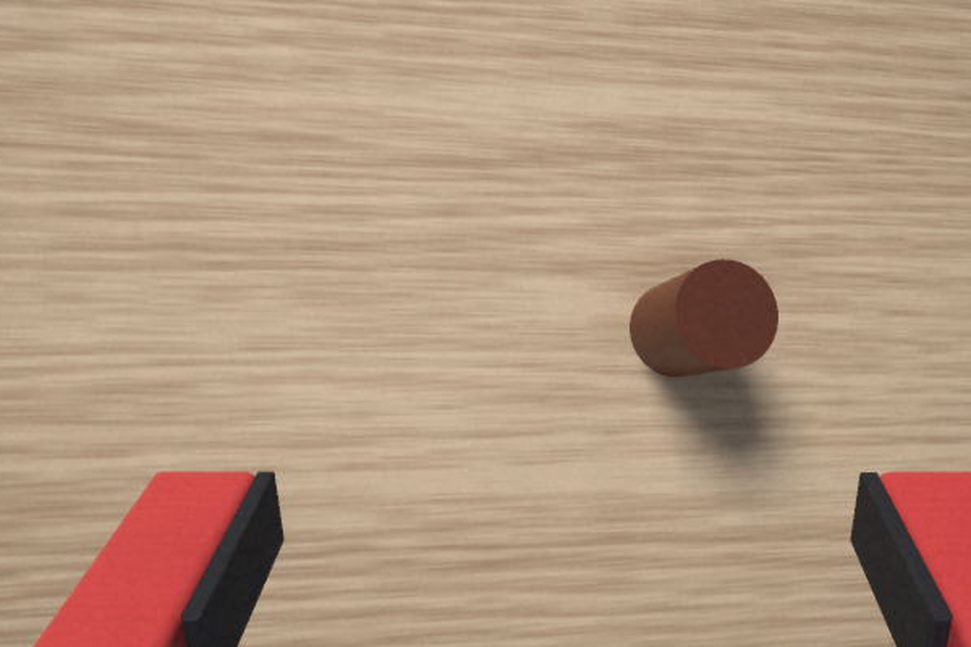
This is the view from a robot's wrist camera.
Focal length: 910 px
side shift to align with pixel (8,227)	11 centimeters left.
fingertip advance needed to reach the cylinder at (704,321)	7 centimeters.
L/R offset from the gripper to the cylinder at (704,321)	3 centimeters right.
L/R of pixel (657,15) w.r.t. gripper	Right.
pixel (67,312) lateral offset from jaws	10 centimeters left.
